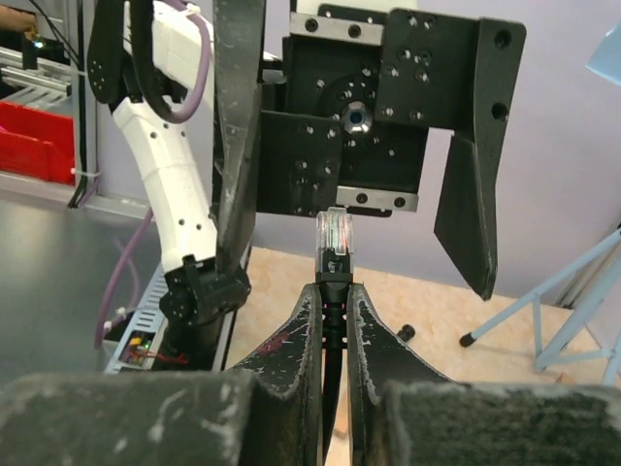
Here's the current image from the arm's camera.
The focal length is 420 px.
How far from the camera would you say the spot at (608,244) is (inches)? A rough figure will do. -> 21 in
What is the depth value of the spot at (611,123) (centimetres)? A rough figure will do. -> 69 cm
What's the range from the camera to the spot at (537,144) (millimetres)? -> 713 mm
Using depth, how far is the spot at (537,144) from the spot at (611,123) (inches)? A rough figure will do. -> 5 in
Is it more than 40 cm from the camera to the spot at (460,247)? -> no
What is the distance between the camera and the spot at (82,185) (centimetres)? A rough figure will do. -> 76 cm
